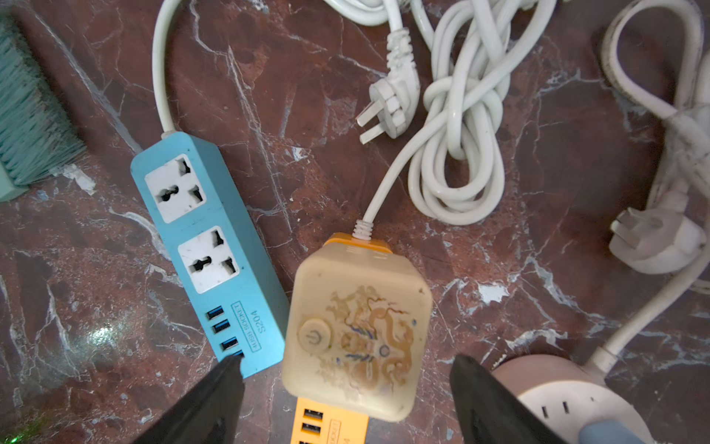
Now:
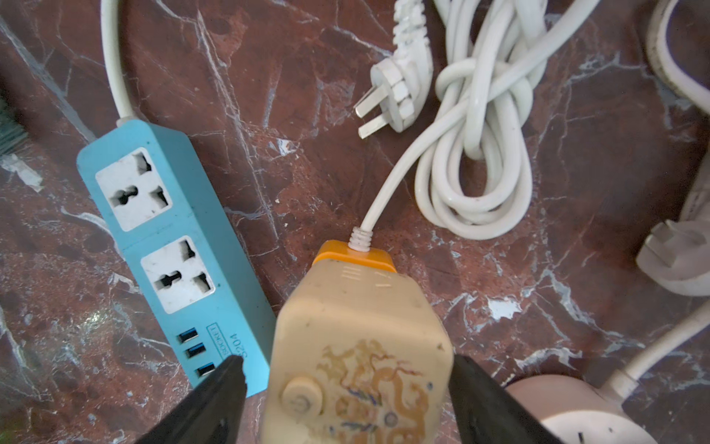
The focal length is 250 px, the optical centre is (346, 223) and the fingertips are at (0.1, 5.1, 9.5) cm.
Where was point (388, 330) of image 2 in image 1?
[381, 279]
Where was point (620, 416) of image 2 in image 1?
[601, 387]
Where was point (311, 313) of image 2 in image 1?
[322, 267]
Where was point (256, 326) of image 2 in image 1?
[273, 304]
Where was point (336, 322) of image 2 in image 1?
[342, 272]
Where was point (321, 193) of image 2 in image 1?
[329, 192]
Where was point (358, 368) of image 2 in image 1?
[358, 309]
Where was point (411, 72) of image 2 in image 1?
[401, 89]
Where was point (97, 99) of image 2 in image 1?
[144, 118]
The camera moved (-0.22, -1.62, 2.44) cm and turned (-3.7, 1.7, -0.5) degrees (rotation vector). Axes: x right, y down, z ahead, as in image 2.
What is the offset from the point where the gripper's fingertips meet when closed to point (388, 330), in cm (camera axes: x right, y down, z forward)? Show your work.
Same point in image 1: (381, 279)
Lens distortion: small
With the camera's turn undone = (381, 279) rotated by (3.7, -1.7, 0.5) degrees = (373, 262)
Disparity in y = 262 - 330 = -68 px
Pixels from centre = 262 - 223 = 39 px
Depth = (focal length * move down - pixels from centre * move ahead) / disparity = (250 * (-1.62) - 39 * 2.44) / (-68) = (-405 - 95.16) / (-68) = -500.16 / (-68) = 7.4 cm
Right of the camera: about 1.2 cm
Down from the camera: about 2.9 cm
From the fingertips = (right, down, depth) - fingertips = (1.2, 2.9, 7.4) - (0.1, 5.1, 9.5) = (1.1, -2.2, -2.1) cm
Is that point where the fingertips would close? no
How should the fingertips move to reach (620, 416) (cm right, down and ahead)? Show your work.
Same point in image 1: (601, 387)
Lens distortion: small
With the camera's turn undone = (601, 387) rotated by (3.7, -1.7, 0.5) degrees = (576, 363)
Disparity in y = 363 - 416 = -53 px
Pixels from centre = 363 - 223 = 140 px
Depth = (focal length * move down - pixels from centre * move ahead) / disparity = (250 * (-1.62) - 140 * 2.44) / (-53) = (-405 - 341.6) / (-53) = -746.6 / (-53) = 14.1 cm
Right of the camera: about 15.5 cm
Down from the camera: about 10.2 cm
From the fingertips = (right, down, depth) - fingertips = (15.5, 10.2, 14.1) - (0.1, 5.1, 9.5) = (15.4, 5.1, 4.6) cm
Is that point where the fingertips would close? no
